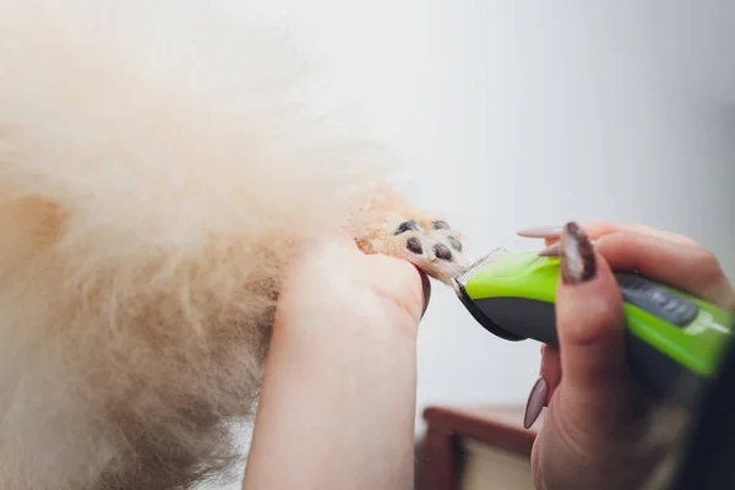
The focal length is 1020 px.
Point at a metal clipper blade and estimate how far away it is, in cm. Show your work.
Position in the image: (474, 268)
Edges: (453, 287), (502, 248)
Apparent size = √((502 − 453)² + (287 − 248)²) = 63 px
Physical size ≈ 2.6 cm
Distance from the camera = focal length × physical size / apparent size = 1020 × 2.6 / 63 = 42.1 cm
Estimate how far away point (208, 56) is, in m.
0.437
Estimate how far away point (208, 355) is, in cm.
43.4
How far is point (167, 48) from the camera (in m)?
0.432
